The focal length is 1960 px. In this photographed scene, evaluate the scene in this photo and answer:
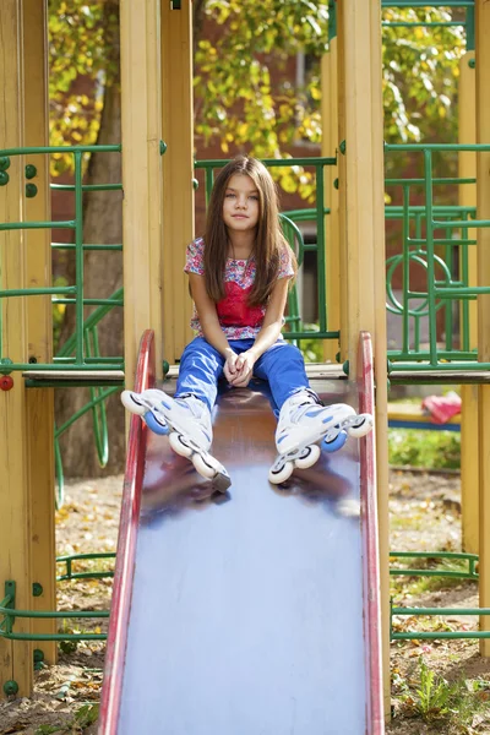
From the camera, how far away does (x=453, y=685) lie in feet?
25.7

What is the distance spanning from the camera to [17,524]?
26.4 ft

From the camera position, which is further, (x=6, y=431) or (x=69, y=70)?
(x=69, y=70)

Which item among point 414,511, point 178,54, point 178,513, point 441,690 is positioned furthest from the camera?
point 414,511

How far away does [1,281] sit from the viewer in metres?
8.04

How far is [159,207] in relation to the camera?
23.3ft

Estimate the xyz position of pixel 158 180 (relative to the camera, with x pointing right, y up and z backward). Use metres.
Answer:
(-0.31, 0.68, -7.13)

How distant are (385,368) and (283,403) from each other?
0.41 metres

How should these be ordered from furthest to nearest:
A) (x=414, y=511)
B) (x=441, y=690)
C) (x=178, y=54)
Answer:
(x=414, y=511)
(x=178, y=54)
(x=441, y=690)

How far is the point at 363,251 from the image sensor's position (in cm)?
706

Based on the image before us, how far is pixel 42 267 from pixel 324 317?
4.27 feet

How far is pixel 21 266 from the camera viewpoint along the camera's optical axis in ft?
26.5

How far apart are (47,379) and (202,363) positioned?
1223mm

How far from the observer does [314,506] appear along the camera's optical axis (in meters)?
6.28

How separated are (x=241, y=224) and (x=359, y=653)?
8.34ft

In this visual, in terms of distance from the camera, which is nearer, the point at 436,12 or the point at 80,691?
the point at 80,691

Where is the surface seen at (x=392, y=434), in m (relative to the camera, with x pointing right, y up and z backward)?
(1.71, -0.77, -22.75)

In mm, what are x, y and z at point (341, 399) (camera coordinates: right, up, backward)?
(345, -116, -7044)

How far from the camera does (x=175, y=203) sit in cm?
927

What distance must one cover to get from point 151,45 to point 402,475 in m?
13.2

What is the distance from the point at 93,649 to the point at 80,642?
0.87 feet

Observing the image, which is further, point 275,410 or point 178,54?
point 178,54

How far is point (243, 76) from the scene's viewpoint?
18766 millimetres
